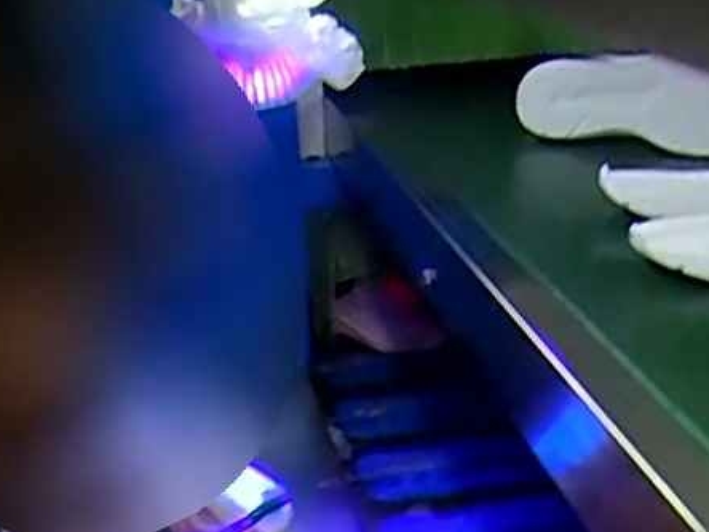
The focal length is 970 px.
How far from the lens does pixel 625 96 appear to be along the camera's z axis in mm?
828

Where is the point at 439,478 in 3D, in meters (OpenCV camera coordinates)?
(0.095, 0.237, 1.078)

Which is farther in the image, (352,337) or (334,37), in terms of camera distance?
(352,337)

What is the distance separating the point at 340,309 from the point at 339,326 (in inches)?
1.19

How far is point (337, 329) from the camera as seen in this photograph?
1.210 meters

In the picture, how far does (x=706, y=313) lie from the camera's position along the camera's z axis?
606 mm

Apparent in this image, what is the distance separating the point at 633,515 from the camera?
892 millimetres

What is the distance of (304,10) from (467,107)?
498mm

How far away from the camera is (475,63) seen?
1.019m

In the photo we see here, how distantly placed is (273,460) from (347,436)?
0.109 meters

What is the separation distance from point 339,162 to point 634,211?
0.391 meters

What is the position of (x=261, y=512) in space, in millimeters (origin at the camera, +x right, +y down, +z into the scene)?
(-84, 221, 864)

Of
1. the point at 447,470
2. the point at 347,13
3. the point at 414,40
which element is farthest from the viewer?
the point at 447,470

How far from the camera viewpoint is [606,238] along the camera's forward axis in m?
0.763

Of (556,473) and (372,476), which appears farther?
(372,476)

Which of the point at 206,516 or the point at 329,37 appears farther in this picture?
the point at 206,516

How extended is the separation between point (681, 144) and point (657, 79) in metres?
0.059

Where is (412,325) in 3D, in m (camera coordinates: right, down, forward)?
(0.075, 0.076, 1.243)

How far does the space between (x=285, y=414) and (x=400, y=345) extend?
17.4 centimetres

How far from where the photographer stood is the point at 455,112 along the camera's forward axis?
3.446 feet

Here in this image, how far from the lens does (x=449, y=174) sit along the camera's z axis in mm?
1103

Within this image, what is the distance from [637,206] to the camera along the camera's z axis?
0.688 meters

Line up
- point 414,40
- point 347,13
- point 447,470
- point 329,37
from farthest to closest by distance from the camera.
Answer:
point 447,470 → point 414,40 → point 347,13 → point 329,37
